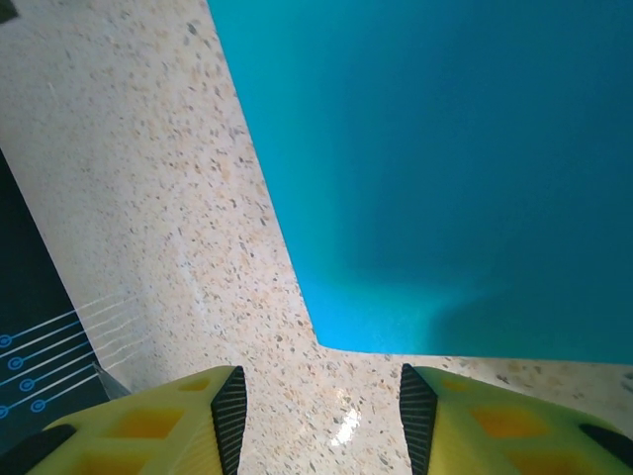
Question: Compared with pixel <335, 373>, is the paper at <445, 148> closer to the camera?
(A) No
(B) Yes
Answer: B

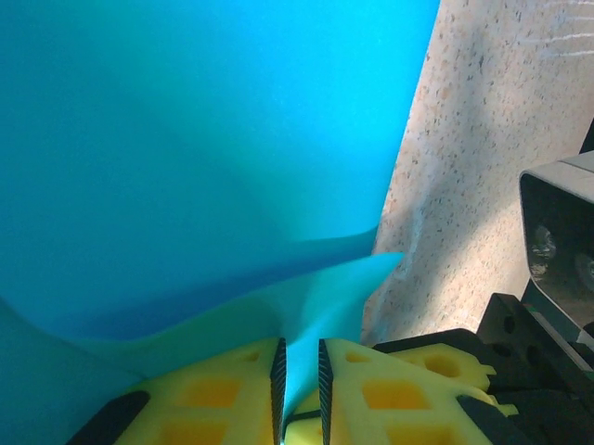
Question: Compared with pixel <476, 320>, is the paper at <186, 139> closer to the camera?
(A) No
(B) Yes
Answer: B

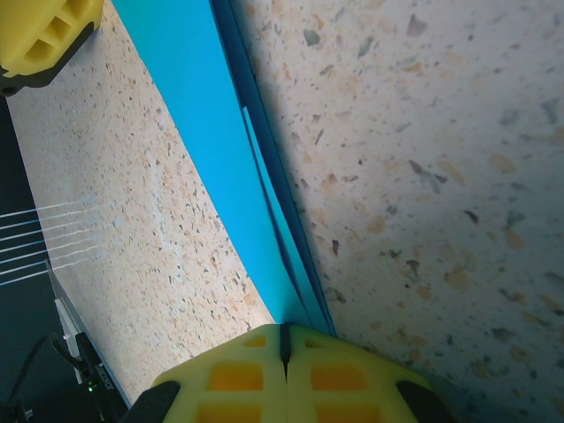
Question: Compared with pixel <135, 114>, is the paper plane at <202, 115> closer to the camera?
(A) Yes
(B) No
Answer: A

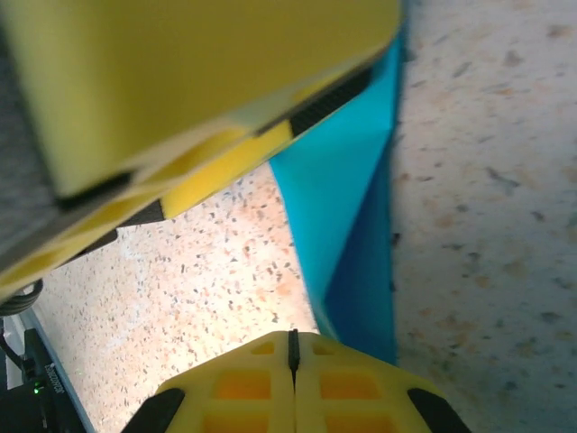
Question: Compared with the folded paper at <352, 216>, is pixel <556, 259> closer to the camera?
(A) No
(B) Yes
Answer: B

